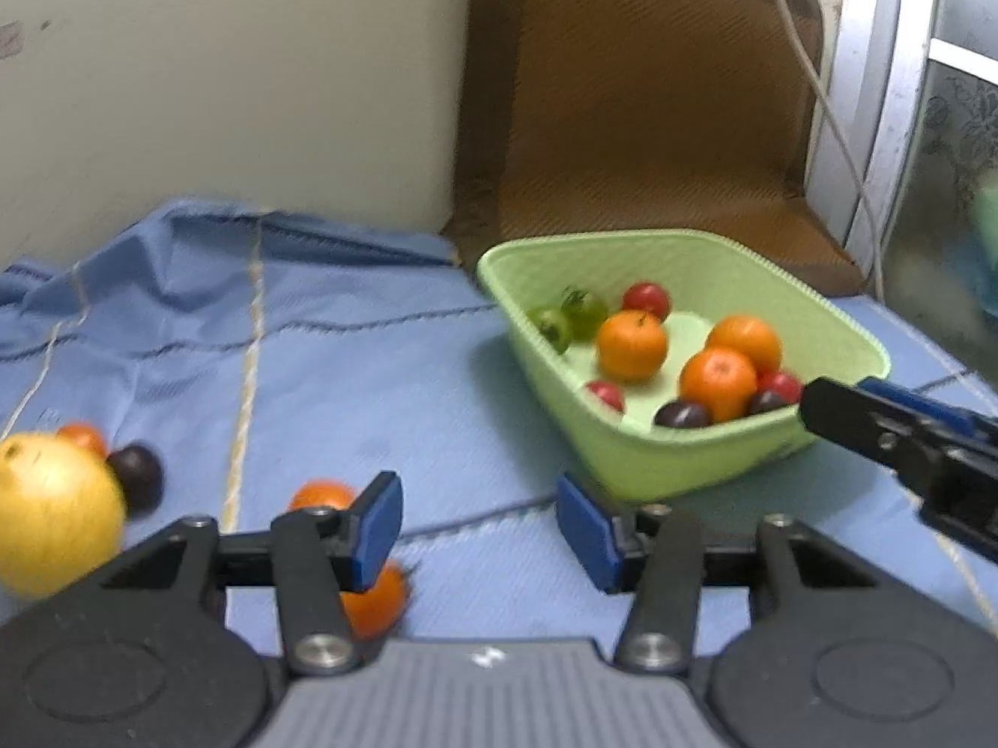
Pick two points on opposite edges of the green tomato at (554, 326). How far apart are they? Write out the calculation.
Physical size: about 2.4 cm
Opposite edges: (538, 309), (569, 343)
Size in the image = sqrt((569 - 538)^2 + (343 - 309)^2) = 46 px
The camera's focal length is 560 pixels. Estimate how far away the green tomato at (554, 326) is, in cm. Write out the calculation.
Depth = focal length * physical size / size in the image = 560 * 2.4 / 46 = 29.2 cm
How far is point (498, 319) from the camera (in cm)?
34.5
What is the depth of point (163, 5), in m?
0.28
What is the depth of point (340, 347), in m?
0.31
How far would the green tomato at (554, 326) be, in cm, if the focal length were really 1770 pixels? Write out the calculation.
Depth = focal length * physical size / size in the image = 1770 * 2.4 / 46 = 92.3 cm
